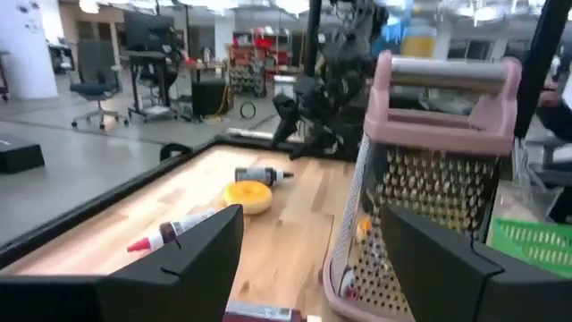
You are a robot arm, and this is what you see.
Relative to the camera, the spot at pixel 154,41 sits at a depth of 402 centimeters.
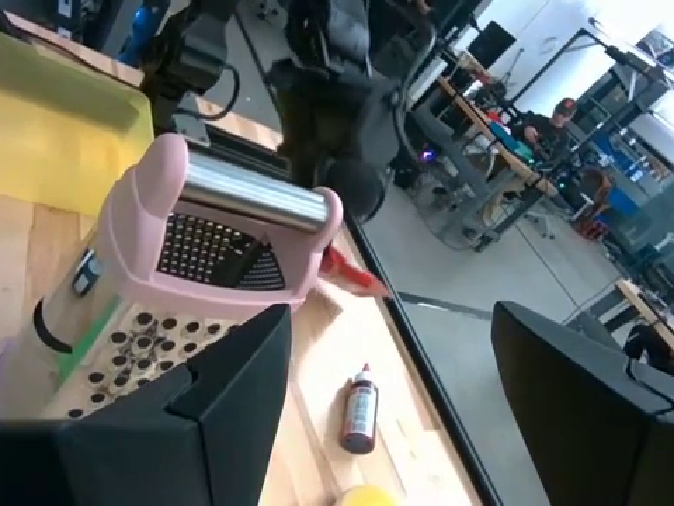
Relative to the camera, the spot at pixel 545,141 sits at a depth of 364 centimeters.
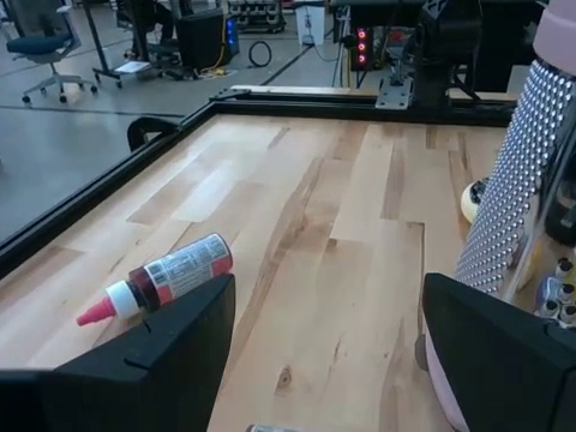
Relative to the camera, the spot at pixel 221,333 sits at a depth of 9 centimeters.
